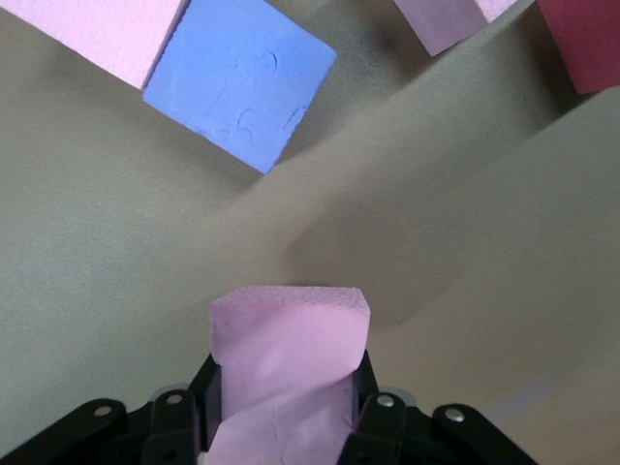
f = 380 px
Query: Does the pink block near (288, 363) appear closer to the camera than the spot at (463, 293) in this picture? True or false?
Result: true
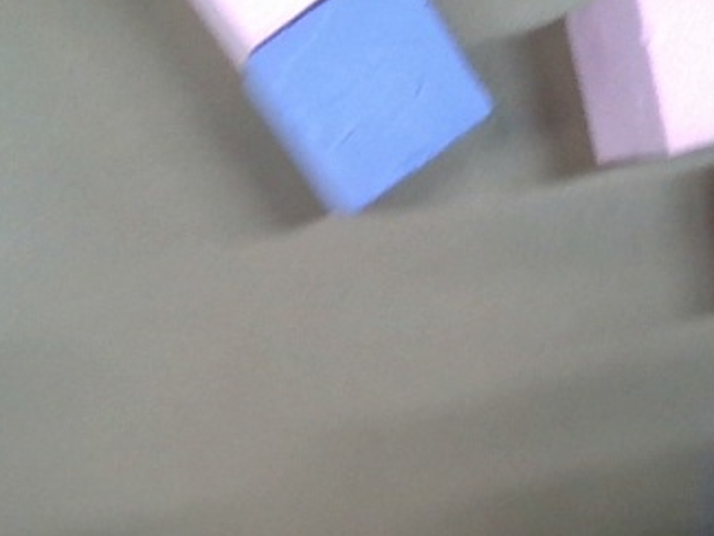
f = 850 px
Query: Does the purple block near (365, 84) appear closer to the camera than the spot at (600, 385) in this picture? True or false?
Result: true
